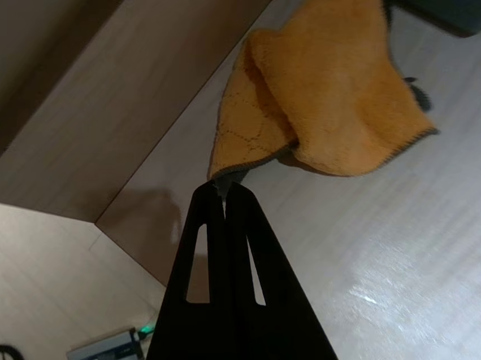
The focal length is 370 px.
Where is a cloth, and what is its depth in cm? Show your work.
Location: (320, 103)
Edge pixels: (225, 90), (408, 86)
Size in the image = sqrt((408 - 225)^2 + (90 - 86)^2) = 183 px
Real size: about 14.5 cm
Depth = focal length * real size / size in the image = 370 * 14.5 / 183 = 29.3 cm
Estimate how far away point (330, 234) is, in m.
0.31
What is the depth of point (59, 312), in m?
0.34
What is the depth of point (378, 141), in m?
0.29
